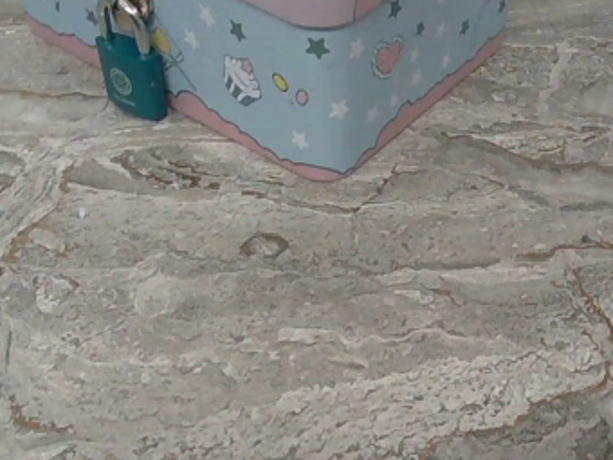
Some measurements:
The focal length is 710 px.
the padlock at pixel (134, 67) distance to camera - 10.1 inches
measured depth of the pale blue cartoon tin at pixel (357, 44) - 8.3 inches
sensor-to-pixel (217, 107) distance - 10.1 inches
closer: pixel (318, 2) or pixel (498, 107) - pixel (318, 2)
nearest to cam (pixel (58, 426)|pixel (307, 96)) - pixel (58, 426)
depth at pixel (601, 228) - 8.7 inches
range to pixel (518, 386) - 7.1 inches
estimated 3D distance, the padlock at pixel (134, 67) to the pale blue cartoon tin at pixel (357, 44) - 3.4 inches
